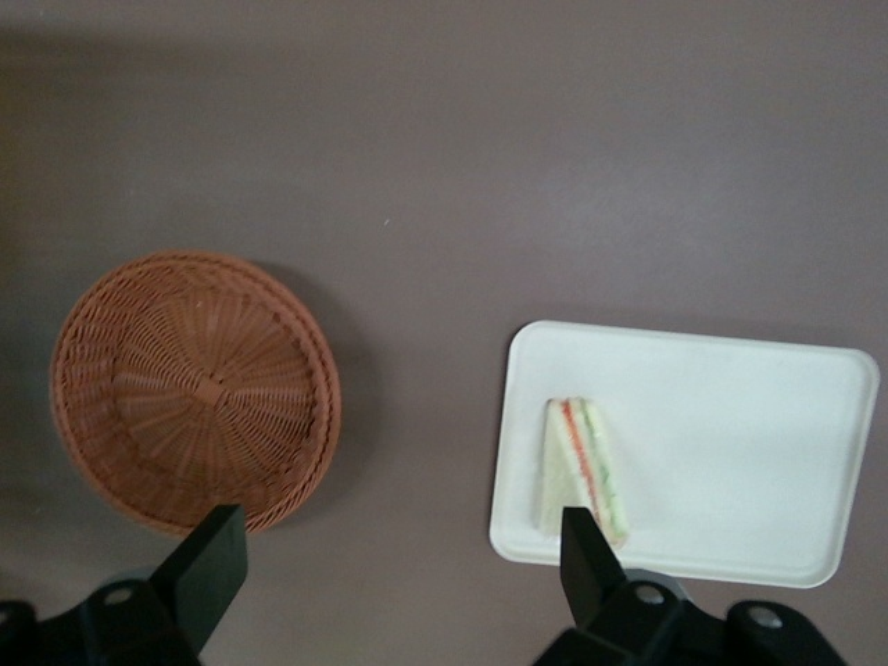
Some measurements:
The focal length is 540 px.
How far across, left or right, is the sandwich located at (583,473) from the jaws?
A: 144 mm to the left B: 144 mm to the right
B

How far in front of the tool tip does the sandwich located at (583,473) sit along the approach axis, ignoring sideways offset?
A: 179 mm B: 333 mm C: 619 mm D: 1151 mm
B

